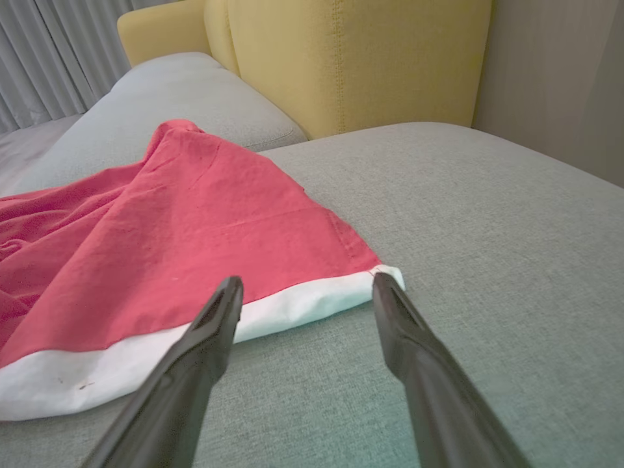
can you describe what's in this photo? a red cloth with a white edge lies on a grey seat with a yellow backrest behind it, and two dark gripper fingers reach in from the bottom.
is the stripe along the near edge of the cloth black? no, the stripe along its near edge is white.
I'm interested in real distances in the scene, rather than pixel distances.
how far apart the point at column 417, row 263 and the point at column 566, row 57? approximately 50.2 cm
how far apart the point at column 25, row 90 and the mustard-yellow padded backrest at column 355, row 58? approximately 364.8 cm
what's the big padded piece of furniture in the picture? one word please sofa
